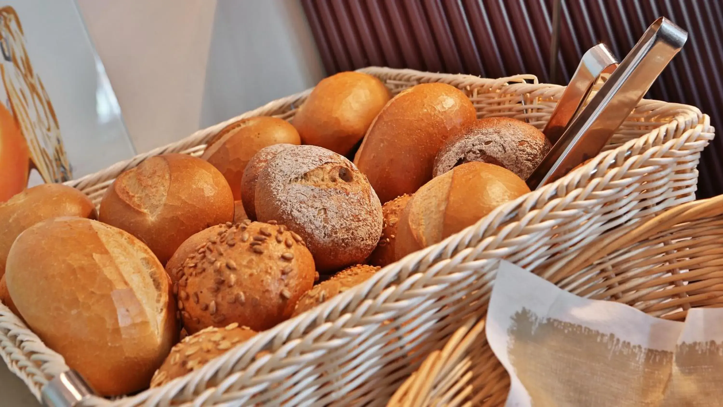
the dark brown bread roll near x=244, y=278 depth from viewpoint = 41.5 centimetres
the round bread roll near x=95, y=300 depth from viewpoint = 40.5 centimetres
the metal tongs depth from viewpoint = 42.8 centimetres
